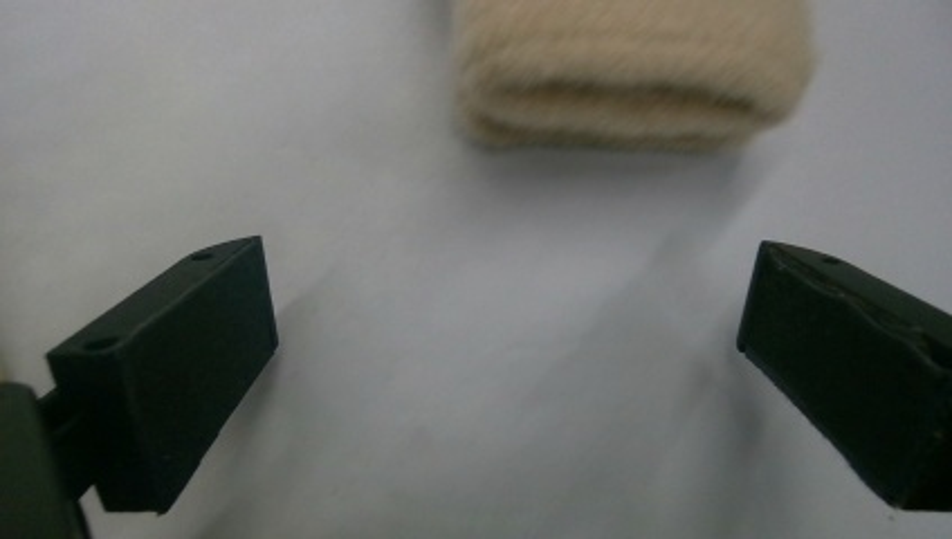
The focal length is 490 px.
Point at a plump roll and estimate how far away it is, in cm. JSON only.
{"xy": [636, 70], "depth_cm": 9.3}
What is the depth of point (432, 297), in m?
0.108
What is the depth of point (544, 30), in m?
0.092
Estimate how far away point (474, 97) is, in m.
0.102
